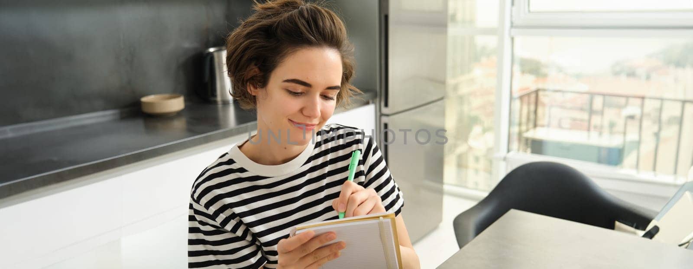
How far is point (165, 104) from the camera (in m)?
2.148
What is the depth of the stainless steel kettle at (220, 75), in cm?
242.0
